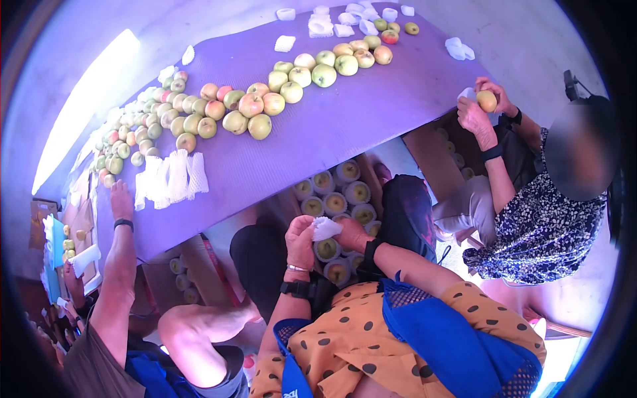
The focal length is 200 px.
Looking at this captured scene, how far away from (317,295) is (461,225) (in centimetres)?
46.9

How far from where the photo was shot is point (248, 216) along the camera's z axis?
88.5cm

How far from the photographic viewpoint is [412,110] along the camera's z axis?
485 millimetres

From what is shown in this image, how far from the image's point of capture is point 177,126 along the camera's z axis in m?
0.488

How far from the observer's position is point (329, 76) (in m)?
0.487

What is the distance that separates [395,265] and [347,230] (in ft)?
0.473

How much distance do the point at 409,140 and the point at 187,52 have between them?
103.6cm

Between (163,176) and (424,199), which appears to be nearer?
(424,199)

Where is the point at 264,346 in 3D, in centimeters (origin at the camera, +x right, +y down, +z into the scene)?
(-9.4, 29.2, 31.2)

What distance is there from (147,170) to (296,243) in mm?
522

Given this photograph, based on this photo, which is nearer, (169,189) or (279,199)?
(169,189)

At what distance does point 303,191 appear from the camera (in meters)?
0.738

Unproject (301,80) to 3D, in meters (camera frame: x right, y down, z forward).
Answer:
(-0.030, -0.323, 0.496)

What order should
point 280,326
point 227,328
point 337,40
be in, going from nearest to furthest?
1. point 280,326
2. point 227,328
3. point 337,40

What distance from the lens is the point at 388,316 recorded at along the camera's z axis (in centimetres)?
22.9

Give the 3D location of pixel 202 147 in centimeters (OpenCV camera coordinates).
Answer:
(-31.4, -14.3, 51.0)

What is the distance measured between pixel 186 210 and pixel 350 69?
60.5 centimetres

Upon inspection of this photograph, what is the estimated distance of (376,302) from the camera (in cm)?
27.6

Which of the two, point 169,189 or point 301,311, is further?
point 169,189

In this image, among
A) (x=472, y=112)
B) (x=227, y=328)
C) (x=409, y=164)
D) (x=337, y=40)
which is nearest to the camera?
(x=472, y=112)

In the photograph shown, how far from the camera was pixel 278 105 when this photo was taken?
47.1 cm

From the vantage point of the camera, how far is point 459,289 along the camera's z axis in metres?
0.236

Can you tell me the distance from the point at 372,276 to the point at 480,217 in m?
0.348
